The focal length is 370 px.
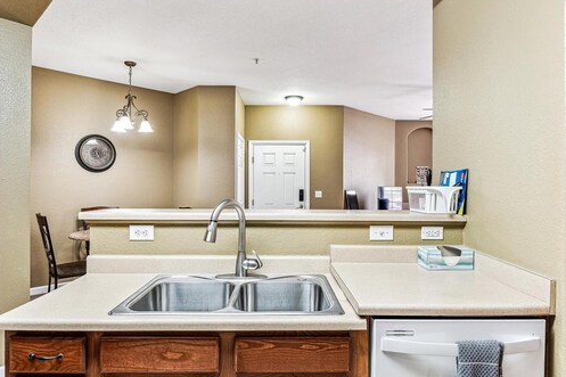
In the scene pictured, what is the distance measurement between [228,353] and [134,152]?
4.33 meters

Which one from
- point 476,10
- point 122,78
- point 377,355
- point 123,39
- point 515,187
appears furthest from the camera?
point 122,78

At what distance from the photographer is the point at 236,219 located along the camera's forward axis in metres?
1.79

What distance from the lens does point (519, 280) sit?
4.39ft

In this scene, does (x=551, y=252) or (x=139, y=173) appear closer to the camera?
(x=551, y=252)

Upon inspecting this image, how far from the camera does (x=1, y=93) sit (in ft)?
7.75

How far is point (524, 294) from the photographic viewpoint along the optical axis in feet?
4.24

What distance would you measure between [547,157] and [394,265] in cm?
78

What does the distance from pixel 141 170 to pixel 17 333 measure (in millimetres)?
4072

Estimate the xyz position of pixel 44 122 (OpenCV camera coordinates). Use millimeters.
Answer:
(-2750, -763, 4215)

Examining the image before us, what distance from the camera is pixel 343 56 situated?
3868mm

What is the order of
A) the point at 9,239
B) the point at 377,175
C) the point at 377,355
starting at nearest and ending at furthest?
the point at 377,355, the point at 9,239, the point at 377,175

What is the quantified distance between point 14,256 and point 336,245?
2.18 m

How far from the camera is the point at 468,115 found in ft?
5.67

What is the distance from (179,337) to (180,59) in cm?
341

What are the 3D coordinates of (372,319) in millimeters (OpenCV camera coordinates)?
(291, 423, 1183)

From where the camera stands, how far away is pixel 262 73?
4.44 metres

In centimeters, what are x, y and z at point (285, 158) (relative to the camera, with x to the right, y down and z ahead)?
(4, -51, 627)

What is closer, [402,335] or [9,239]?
[402,335]

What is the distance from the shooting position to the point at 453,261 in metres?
1.67

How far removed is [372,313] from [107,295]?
99 centimetres

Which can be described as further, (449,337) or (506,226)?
(506,226)

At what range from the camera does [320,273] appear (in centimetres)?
173
